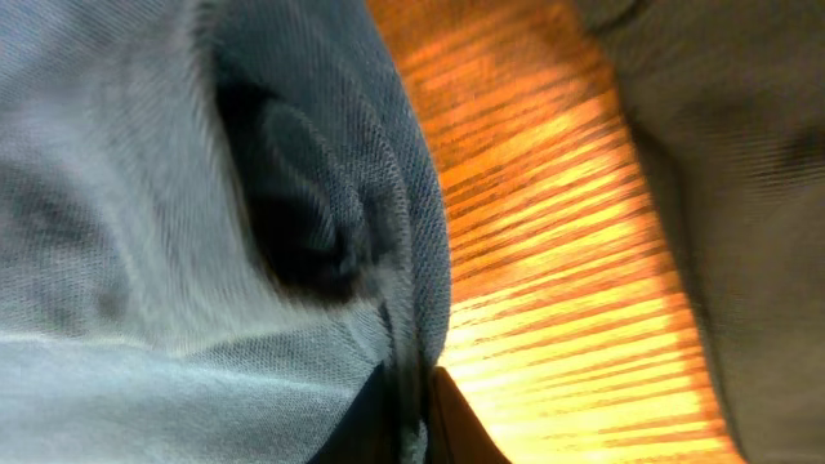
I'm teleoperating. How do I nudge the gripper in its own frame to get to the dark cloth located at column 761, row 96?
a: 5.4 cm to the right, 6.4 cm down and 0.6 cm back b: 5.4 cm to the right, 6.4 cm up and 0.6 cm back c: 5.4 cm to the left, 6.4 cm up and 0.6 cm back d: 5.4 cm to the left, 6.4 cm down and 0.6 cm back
b

